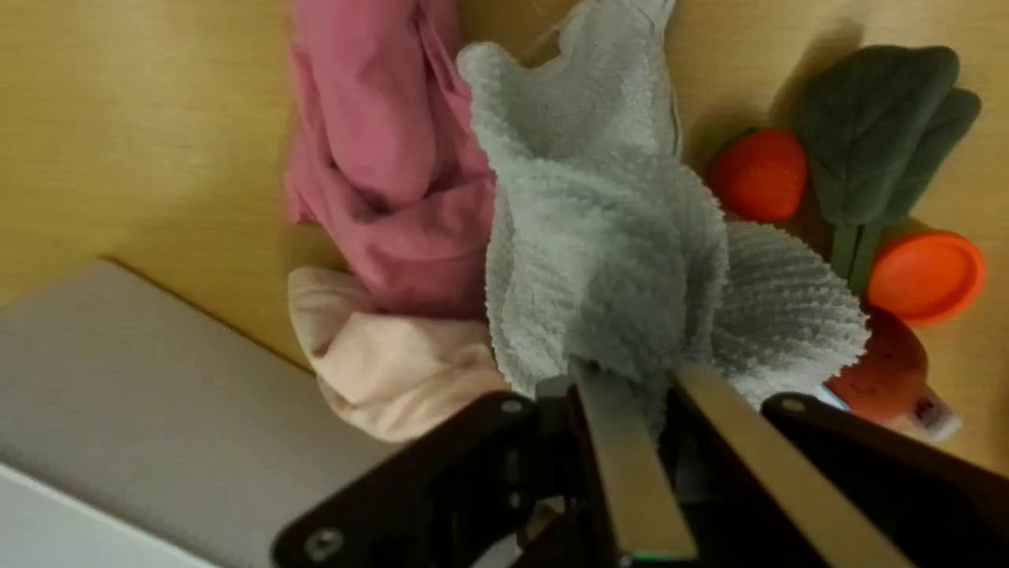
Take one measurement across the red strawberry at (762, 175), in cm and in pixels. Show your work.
True size ~ 4.9 cm
Edges: (706, 175), (807, 175)
Size in the image = 807 - 706 = 101 px
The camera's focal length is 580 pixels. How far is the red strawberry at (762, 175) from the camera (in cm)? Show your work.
Depth = focal length * true size / size in the image = 580 * 4.9 / 101 = 28.1 cm
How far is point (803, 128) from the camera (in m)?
0.286
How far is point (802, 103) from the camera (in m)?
0.288
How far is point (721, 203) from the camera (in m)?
0.297
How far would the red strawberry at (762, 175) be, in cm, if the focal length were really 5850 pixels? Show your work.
Depth = focal length * true size / size in the image = 5850 * 4.9 / 101 = 283.8 cm
